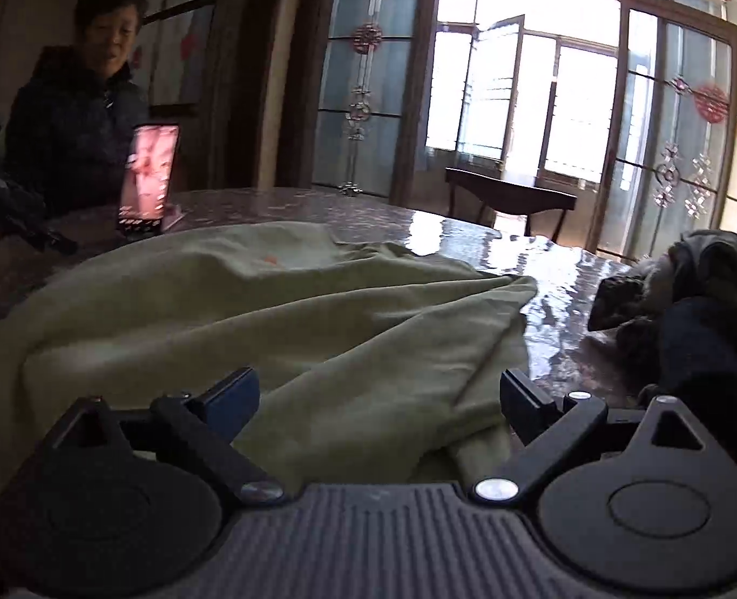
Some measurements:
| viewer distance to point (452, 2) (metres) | 2.2 |
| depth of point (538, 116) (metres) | 2.2 |
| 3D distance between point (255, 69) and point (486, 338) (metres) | 3.2 |
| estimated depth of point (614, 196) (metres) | 2.1 |
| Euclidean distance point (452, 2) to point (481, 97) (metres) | 0.8 |
